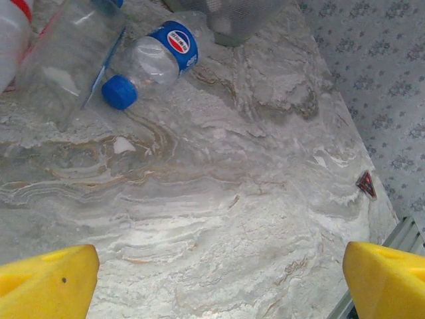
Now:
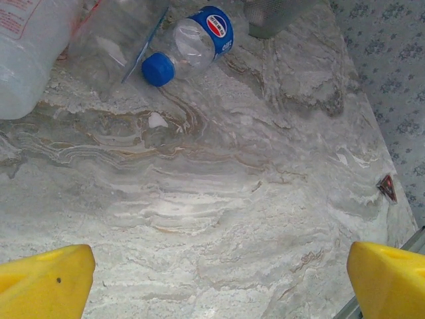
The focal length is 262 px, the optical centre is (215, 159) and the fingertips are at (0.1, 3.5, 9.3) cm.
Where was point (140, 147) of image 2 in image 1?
[106, 176]
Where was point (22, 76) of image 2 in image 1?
out of view
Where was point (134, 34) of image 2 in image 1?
[92, 56]
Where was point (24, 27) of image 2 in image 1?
out of view
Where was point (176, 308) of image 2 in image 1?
out of view
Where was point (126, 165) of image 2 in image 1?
[91, 197]
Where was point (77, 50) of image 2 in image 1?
[24, 83]
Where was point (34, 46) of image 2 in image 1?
out of view
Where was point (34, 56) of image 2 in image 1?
out of view
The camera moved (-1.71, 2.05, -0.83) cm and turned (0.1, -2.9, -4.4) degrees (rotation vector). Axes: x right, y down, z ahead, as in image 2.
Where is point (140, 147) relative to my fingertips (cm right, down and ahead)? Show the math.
Match in image 1: (106, 176)
Lens distortion: small
With the camera's turn undone = (106, 176) rotated by (-0.1, 2.9, 4.4) degrees = (120, 168)
Shift in y = 168 - 147 = 21 px
Pixels from centre = 168 - 159 = 9 px
Depth = (focal length * move down - pixels from centre * move ahead) / shift = (262 * 2.05 - 9 * (-0.83)) / 21 = (537.1 - (-7.47)) / 21 = 544.57 / 21 = 25.9 cm
Right of the camera = (x - centre x) * depth / focal length = (140 - 215) * 25.9 / 262 = -7.4 cm
Down from the camera = (y - centre y) * depth / focal length = (147 - 159) * 25.9 / 262 = -1.2 cm
Offset = (right, down, depth) - fingertips = (-7.4, -1.2, 25.9) - (0.1, 3.5, 9.3) = (-7.5, -4.7, 16.6) cm
Between the fingers? no
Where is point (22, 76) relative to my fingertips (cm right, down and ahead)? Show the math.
Match in image 1: out of view, so can't triangulate
Depth ≈ 16.1 cm
Right of the camera ≈ -12.1 cm
Down from the camera ≈ -5.2 cm
Offset = (right, down, depth) - fingertips = (-12.1, -5.2, 16.1) - (0.1, 3.5, 9.3) = (-12.2, -8.7, 6.8) cm
Between the fingers? no
